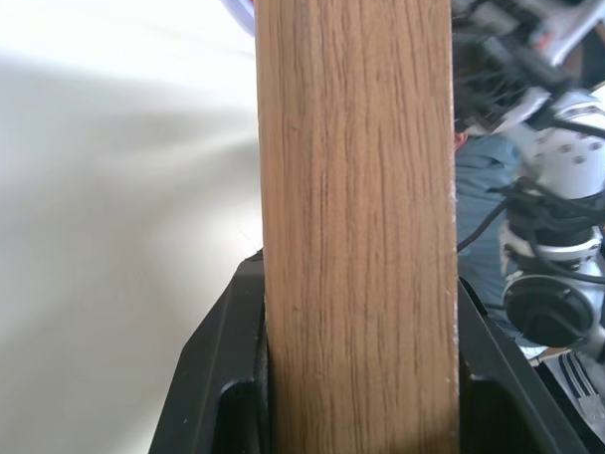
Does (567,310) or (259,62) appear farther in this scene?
(567,310)

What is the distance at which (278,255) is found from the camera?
0.198 ft

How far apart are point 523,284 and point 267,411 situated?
313 millimetres

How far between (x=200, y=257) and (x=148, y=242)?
0.032 metres

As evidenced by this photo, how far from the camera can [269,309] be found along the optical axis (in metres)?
0.062

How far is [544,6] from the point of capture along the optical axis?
0.167m

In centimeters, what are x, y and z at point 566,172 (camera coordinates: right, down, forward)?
(17.1, -3.5, 25.1)

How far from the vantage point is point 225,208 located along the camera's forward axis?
10.36 inches

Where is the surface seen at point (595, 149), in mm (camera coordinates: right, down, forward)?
(178, -47, 236)

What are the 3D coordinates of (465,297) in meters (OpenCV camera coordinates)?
(0.031, 0.013, 0.074)

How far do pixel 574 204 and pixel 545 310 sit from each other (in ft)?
0.307

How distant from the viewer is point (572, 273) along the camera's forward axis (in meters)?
0.295

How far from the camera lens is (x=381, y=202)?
0.191 ft

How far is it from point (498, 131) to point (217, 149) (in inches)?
7.35

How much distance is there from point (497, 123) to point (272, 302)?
174 mm

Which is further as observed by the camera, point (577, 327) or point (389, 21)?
point (577, 327)

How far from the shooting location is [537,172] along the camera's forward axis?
0.861 feet

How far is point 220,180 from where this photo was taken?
0.274 meters

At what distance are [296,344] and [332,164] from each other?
0.028 m

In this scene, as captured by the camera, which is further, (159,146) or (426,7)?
(159,146)

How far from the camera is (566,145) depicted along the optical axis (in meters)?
0.239
